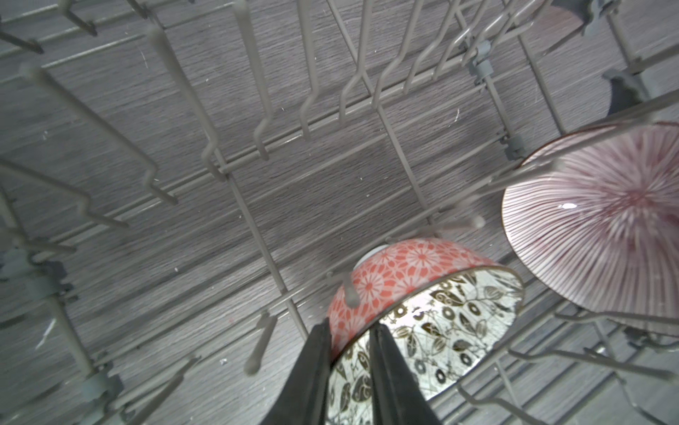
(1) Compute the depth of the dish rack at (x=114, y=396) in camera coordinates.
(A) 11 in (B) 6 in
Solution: (B) 6 in
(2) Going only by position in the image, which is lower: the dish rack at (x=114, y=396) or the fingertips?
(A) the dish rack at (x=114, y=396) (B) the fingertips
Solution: (A) the dish rack at (x=114, y=396)
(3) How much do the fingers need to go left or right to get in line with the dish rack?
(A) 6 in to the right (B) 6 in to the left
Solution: (B) 6 in to the left
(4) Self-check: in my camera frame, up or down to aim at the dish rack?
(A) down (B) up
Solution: (A) down
